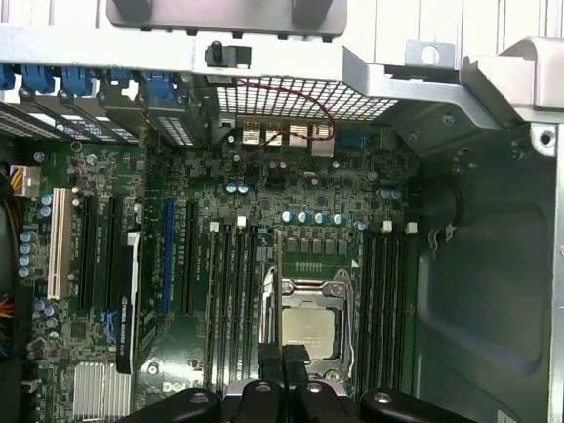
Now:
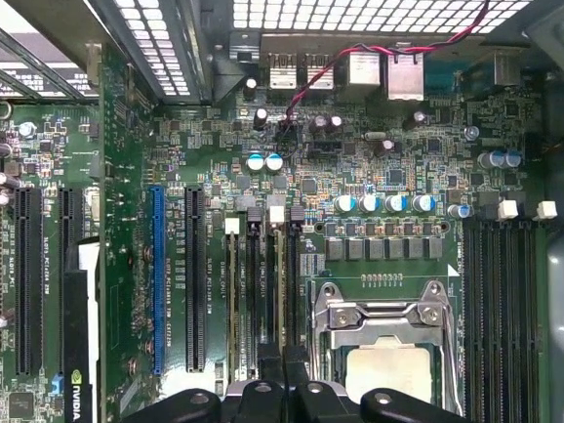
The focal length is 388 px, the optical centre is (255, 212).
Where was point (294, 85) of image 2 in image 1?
[257, 142]
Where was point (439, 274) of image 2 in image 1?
[346, 264]
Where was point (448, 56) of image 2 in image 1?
[354, 129]
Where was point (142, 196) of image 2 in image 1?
[161, 206]
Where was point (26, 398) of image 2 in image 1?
[81, 325]
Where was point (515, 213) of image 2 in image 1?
[391, 229]
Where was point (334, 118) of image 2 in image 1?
[281, 163]
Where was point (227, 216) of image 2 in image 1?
[212, 220]
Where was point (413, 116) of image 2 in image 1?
[332, 164]
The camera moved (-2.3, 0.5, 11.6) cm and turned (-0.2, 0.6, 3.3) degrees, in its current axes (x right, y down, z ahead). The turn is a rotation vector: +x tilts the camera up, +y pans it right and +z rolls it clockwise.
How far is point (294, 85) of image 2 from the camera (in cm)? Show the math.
Match in image 1: (257, 142)
Lens distortion: small
With the camera's turn undone = (257, 142) rotated by (0.2, -0.6, -3.3) degrees = (249, 141)
Disparity in y = 141 - 85 = 56 px
Pixels from centre = 141 - 212 = -71 px
Depth = (focal length · move down - pixels from centre · move ahead) / disparity = (388 · 0.5 - (-71) · 11.6) / 56 = (194 - (-823.6)) / 56 = 1017.6 / 56 = 18.2 cm
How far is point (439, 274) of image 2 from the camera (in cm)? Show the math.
Match in image 1: (346, 264)
Lens distortion: small
With the camera's turn undone = (346, 264) rotated by (0.2, -0.6, -3.3) degrees = (344, 257)
Disparity in x = 344 - 439 = -95 px
Pixels from centre = 344 - 255 = 89 px
Depth = (focal length · move right - pixels from centre · move ahead) / disparity = (388 · (-2.3) - 89 · 11.6) / (-95) = (-892.4 - 1032.4) / (-95) = -1924.8 / (-95) = 20.3 cm
